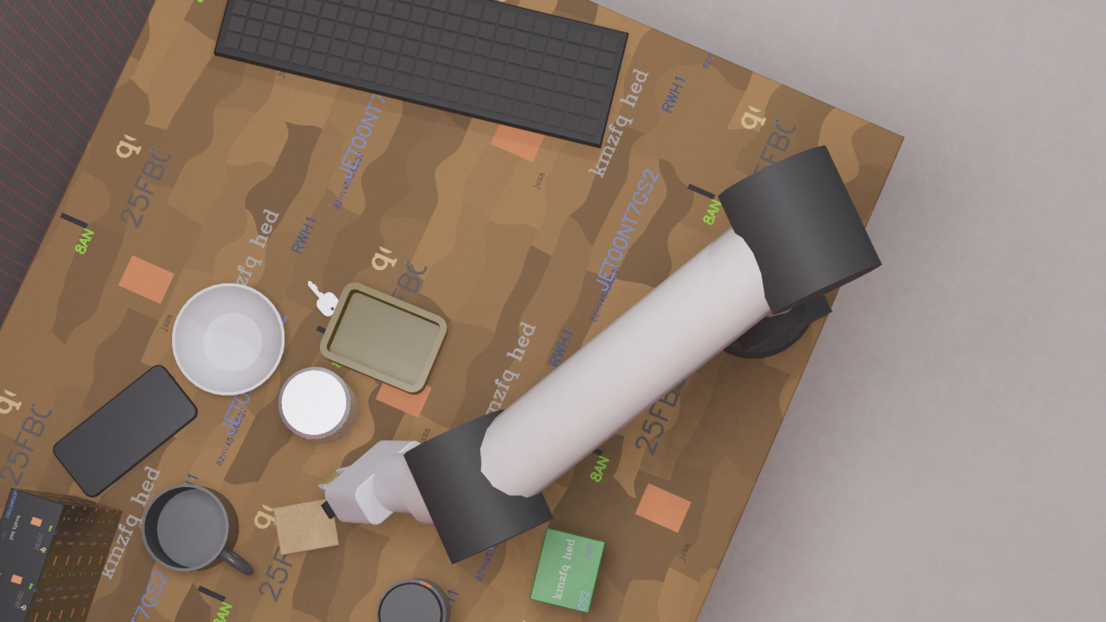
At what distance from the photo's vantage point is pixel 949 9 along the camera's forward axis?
3263mm

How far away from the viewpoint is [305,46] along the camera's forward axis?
2.42 metres

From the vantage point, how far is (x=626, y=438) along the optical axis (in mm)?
2397

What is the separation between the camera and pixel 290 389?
2290 millimetres

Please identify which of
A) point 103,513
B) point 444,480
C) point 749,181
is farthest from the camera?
point 103,513

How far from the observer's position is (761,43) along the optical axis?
10.680ft

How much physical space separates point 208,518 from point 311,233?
0.33 metres

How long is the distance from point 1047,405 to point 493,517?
56.96 inches

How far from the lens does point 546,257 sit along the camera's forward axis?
2.42m

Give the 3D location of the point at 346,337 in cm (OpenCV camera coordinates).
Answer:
(-22.3, 2.9, 240.4)

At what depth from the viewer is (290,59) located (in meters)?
2.42

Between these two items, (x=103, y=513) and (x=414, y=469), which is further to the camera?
(x=103, y=513)

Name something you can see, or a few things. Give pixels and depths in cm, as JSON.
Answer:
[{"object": "key", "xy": [325, 301], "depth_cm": 240.8}, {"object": "mug", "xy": [192, 530], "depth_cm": 237.9}]

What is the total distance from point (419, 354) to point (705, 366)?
0.31 m

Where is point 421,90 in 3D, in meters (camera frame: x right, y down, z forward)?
(-0.143, -0.239, 2.419)

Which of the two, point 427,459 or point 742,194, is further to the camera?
point 427,459

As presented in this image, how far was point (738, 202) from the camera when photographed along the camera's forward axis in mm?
1835

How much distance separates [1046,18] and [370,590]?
4.809 feet
